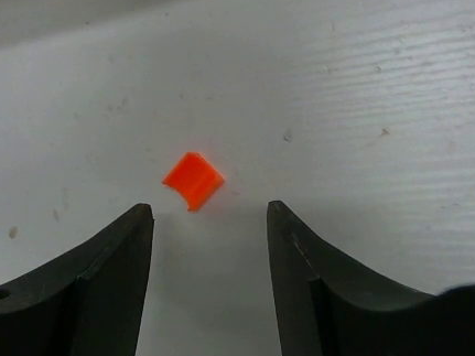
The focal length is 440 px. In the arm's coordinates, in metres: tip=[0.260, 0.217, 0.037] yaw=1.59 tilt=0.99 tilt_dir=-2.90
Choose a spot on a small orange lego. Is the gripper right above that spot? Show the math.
Small orange lego: pixel (194, 176)
Going straight down, the gripper lands at: (225, 209)
Offset right in the picture ≈ -0.010 m
Offset up in the picture ≈ 0.012 m
Picture right, in the arm's axes = (cos(yaw), sin(yaw)) = (cos(1.59), sin(1.59)) = (-0.019, 1.000)
Picture up, in the arm's axes = (-sin(yaw), cos(yaw)) = (-1.000, -0.019)
Move = offset right × picture right + offset up × picture up = -0.010 × (-0.019, 1.000) + 0.012 × (-1.000, -0.019) = (-0.012, -0.010) m
Goal = tip + move = (0.260, 0.217) + (-0.012, -0.010) = (0.248, 0.207) m
Distance to move = √((-0.012)² + (-0.010)²) = 0.016 m
Lined up (within 0.02 m)? 0.016 < 0.02, so yes
